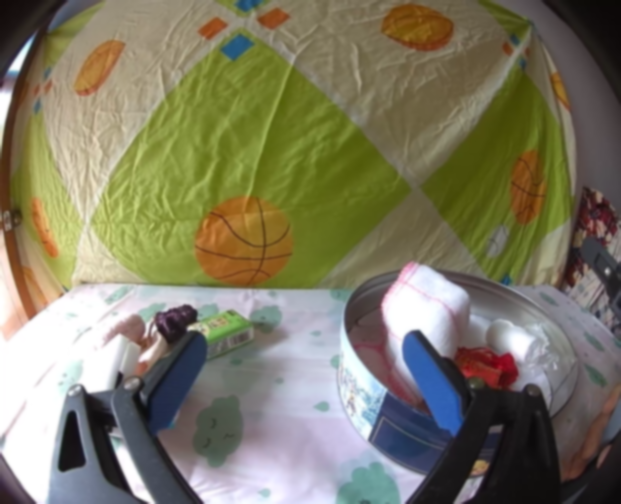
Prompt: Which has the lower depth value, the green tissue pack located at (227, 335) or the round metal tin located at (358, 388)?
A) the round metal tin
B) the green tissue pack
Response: A) the round metal tin

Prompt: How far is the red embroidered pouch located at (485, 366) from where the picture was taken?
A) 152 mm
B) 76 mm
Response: A) 152 mm

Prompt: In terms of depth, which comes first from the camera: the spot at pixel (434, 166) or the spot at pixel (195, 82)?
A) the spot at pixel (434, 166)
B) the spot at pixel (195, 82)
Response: B) the spot at pixel (195, 82)

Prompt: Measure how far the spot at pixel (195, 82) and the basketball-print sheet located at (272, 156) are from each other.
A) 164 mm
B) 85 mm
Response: A) 164 mm

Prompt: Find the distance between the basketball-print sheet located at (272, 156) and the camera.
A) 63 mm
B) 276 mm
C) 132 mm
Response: B) 276 mm

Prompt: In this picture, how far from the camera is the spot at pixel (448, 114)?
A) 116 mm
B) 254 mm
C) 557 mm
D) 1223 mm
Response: B) 254 mm

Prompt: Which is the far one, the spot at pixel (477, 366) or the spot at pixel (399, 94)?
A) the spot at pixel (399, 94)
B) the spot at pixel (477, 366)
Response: A) the spot at pixel (399, 94)

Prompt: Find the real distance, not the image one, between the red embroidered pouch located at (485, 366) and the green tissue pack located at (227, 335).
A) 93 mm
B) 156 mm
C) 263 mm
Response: C) 263 mm

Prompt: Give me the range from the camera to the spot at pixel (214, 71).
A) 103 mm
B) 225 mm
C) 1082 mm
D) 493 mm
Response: B) 225 mm

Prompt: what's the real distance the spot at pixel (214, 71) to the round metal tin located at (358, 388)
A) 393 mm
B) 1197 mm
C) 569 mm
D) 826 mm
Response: A) 393 mm

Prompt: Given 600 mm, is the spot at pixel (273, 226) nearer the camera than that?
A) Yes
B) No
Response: A) Yes

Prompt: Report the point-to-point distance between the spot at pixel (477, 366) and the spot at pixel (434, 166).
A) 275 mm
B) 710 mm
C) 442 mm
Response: A) 275 mm

